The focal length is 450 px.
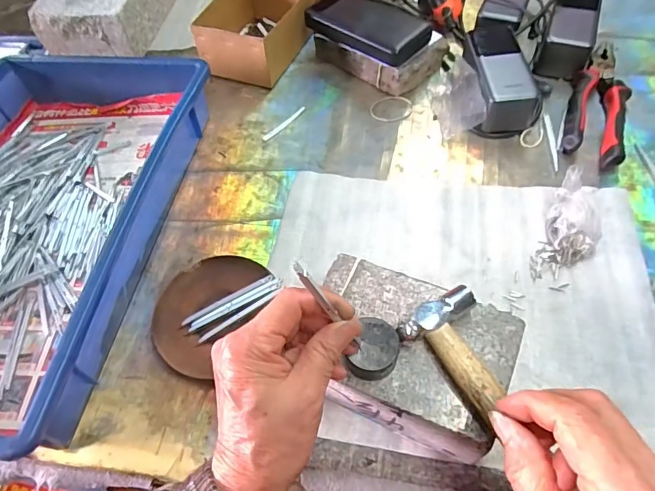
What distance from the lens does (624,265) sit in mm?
427

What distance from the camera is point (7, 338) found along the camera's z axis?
407 mm

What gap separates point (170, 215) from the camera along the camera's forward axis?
479mm

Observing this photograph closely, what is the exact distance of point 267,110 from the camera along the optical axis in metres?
0.565

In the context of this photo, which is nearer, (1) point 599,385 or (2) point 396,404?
(2) point 396,404

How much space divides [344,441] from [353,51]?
0.448 meters

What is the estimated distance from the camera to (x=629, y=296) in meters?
0.412

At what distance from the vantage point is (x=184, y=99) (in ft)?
1.529

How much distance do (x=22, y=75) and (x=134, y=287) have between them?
13.82 inches

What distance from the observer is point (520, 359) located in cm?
38.6

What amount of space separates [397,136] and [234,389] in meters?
0.381

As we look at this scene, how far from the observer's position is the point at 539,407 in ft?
0.746

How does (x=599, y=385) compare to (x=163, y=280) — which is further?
(x=163, y=280)

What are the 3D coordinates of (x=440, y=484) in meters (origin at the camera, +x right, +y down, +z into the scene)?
(0.078, 0.167, 0.329)

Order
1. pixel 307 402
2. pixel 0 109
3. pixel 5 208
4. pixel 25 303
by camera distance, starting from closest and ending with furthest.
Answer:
pixel 307 402
pixel 25 303
pixel 5 208
pixel 0 109

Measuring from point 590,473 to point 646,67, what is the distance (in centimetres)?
57.4

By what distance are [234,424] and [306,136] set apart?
37.7cm

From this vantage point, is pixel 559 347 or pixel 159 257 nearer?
pixel 559 347

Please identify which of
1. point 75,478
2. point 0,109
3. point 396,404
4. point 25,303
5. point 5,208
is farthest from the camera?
point 0,109

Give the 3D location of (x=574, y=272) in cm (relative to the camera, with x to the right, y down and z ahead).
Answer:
(22.4, 2.3, 42.6)

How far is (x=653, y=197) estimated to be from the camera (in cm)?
46.7

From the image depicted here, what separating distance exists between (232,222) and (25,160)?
0.274 m

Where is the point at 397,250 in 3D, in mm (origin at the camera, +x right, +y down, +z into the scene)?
(67, 5, 441)
